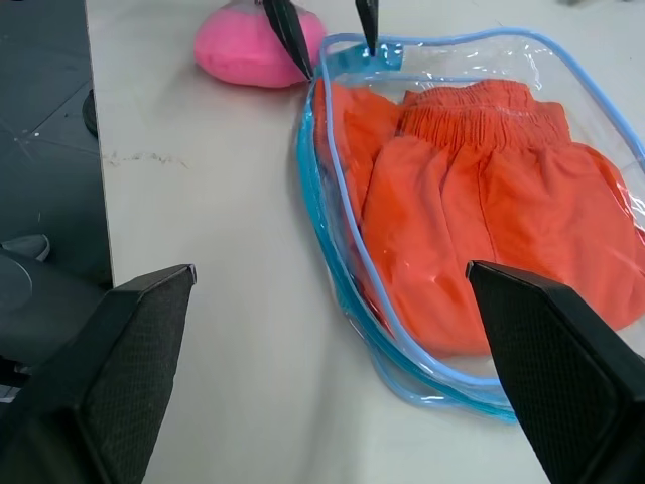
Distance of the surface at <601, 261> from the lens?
I'd estimate 8.4 inches.
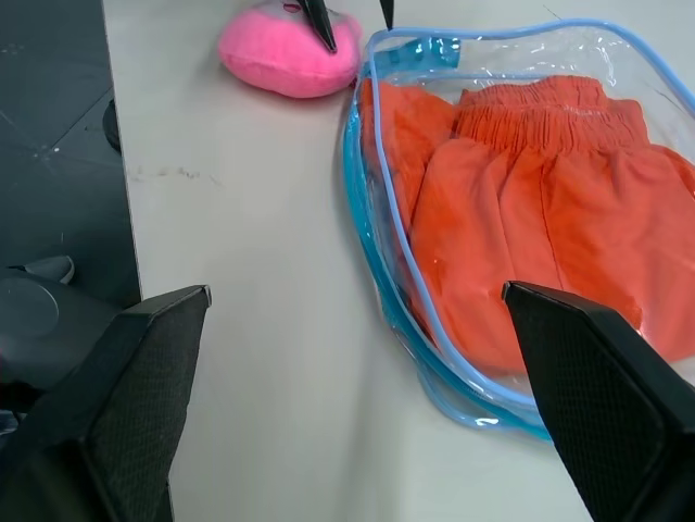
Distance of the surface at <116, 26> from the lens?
I'd estimate 12.9 inches.
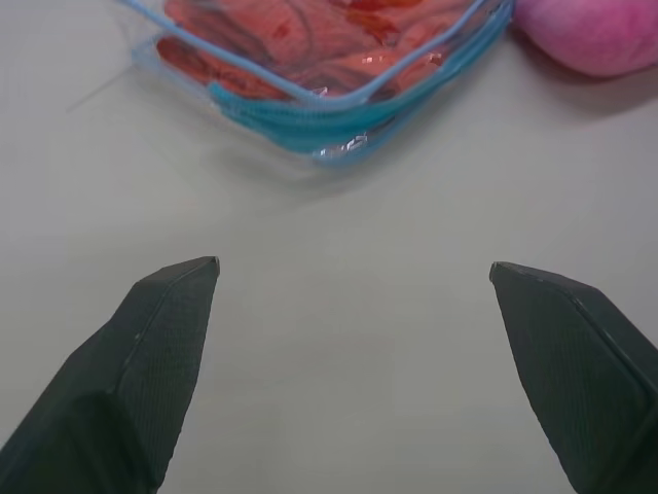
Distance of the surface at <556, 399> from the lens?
I'd estimate 2.9 inches.
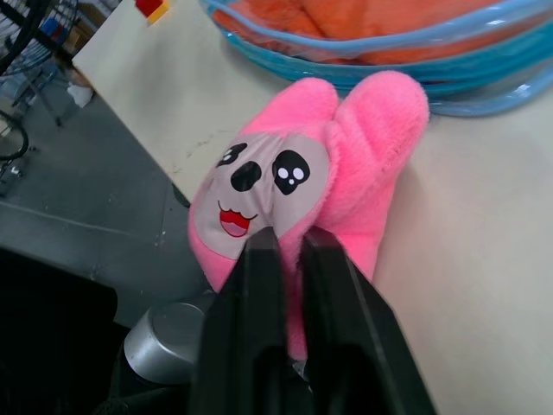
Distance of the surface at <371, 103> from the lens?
I'd estimate 3.9 inches.
